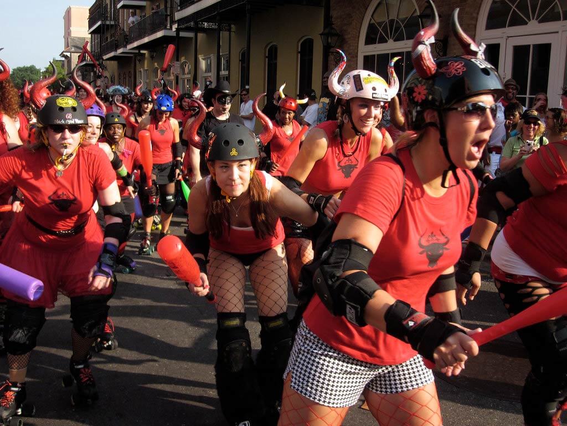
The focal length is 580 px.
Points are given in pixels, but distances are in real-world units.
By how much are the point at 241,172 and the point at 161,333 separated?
2503 mm

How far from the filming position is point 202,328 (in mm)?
5391

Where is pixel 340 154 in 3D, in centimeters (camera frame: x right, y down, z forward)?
(43, -44, 437)

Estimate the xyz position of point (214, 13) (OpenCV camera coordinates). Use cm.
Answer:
(-254, -729, 2108)

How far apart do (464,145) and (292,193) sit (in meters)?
1.68

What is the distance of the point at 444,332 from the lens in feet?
5.52

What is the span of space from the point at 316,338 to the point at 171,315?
12.3 feet

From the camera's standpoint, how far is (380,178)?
2.02 meters

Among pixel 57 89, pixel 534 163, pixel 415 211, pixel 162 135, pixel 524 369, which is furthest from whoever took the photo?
pixel 57 89

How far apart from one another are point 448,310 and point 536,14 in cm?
950

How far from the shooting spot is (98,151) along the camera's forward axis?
4.08 meters

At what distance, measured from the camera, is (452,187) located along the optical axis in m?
2.26

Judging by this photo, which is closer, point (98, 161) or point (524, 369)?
point (98, 161)

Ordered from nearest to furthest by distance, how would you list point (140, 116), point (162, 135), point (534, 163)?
point (534, 163), point (162, 135), point (140, 116)

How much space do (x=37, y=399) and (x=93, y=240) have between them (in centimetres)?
116

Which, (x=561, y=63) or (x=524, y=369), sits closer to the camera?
(x=524, y=369)

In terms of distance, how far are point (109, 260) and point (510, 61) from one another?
9.55 metres

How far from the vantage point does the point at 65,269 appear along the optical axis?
382 cm

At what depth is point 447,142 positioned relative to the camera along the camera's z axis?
2055mm

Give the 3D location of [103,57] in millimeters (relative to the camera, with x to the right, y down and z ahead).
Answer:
(-16946, -14596, 54438)

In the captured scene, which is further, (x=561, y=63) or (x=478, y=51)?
(x=561, y=63)

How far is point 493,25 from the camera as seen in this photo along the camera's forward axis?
11125 millimetres

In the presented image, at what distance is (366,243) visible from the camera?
1.91 m
